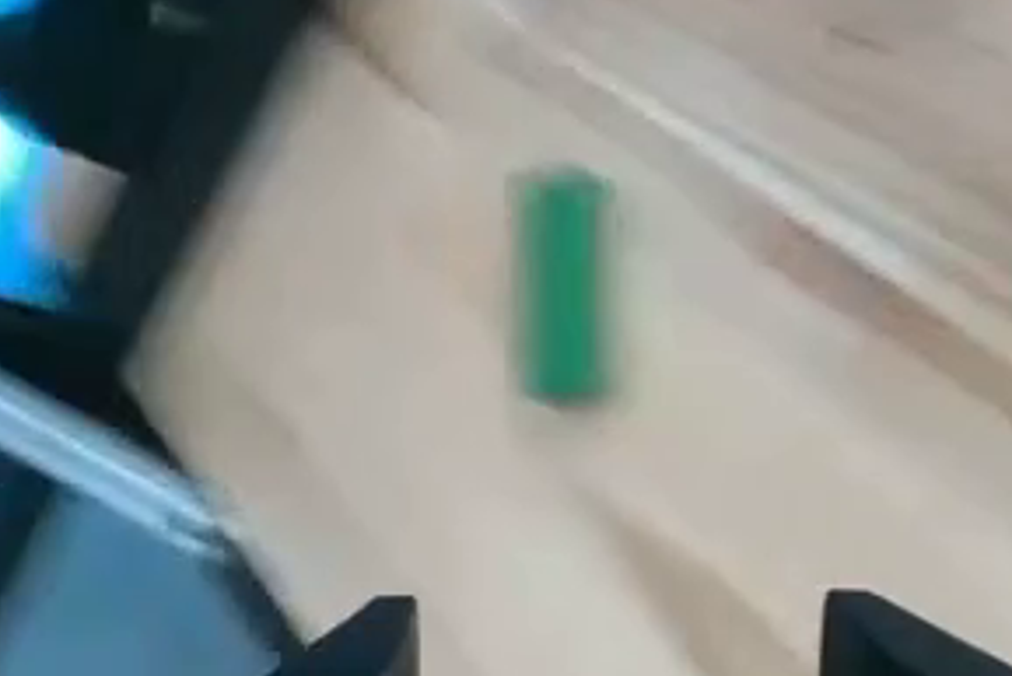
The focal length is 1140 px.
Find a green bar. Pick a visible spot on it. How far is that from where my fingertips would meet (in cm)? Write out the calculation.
Where the fingertips would meet: pixel (638, 637), depth ≈ 10.9 cm
Green bar: pixel (562, 194), depth ≈ 39.2 cm
Ahead = object depth - fingertip depth = 39.2 - 10.9 = 28.3 cm
Right of the fingertips ≈ 0.1 cm
Down from the fingertips ≈ -10.5 cm
Total distance = sqrt(ahead^2 + right^2 + down^2) = sqrt(28.3^2 + 0.1^2 + (-10.5)^2) = 30.2 cm
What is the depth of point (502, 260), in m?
0.41
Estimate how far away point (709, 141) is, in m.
0.36
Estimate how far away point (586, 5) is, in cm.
40.3
